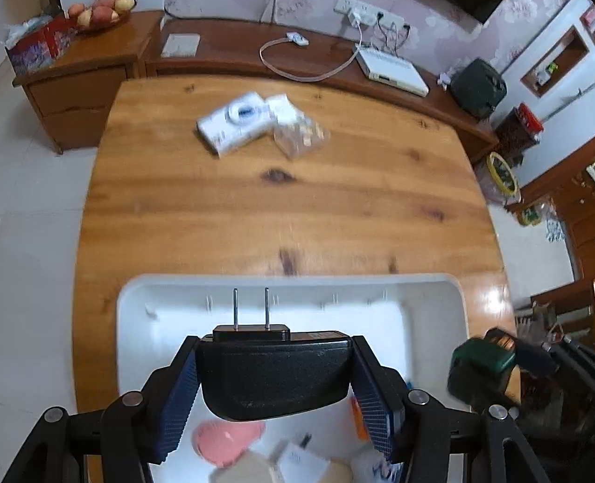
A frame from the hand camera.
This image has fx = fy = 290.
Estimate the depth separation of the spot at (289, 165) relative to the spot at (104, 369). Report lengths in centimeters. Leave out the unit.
14.7
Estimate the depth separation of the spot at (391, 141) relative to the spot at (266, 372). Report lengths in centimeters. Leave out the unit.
34.6
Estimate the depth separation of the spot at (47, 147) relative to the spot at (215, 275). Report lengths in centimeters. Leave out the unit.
59.5
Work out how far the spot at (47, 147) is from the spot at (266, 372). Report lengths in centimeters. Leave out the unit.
143.1
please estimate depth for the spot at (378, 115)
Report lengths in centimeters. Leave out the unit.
45.7
